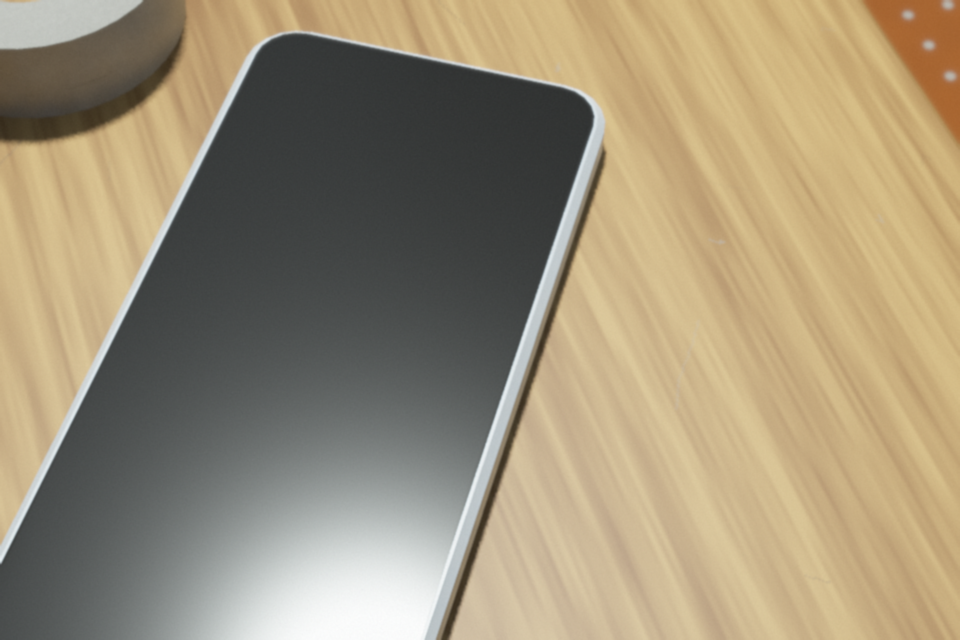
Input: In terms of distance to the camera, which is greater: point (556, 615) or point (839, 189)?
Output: point (839, 189)
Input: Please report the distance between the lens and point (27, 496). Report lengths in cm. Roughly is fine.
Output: 31
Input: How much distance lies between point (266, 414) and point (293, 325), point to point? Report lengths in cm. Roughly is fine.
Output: 2
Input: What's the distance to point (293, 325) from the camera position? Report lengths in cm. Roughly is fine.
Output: 33
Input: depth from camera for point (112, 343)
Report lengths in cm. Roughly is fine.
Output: 32
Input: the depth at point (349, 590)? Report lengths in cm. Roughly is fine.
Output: 30
